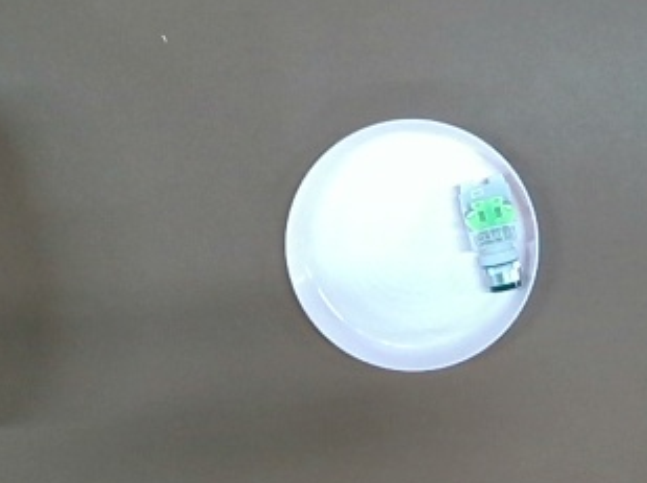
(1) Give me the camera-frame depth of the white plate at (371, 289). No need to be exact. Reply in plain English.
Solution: The estimated depth of the white plate at (371, 289) from the camera is 61 cm.
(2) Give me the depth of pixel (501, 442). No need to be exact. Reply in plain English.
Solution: The estimated depth of pixel (501, 442) from the camera is 60 cm.
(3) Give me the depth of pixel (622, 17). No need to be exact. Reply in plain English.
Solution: The estimated depth of pixel (622, 17) from the camera is 57 cm.
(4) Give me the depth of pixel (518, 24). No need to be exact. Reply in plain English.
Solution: The estimated depth of pixel (518, 24) from the camera is 58 cm.
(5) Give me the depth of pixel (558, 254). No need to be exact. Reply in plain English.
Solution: The estimated depth of pixel (558, 254) from the camera is 59 cm.
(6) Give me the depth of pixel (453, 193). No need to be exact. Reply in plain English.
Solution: The estimated depth of pixel (453, 193) from the camera is 59 cm.
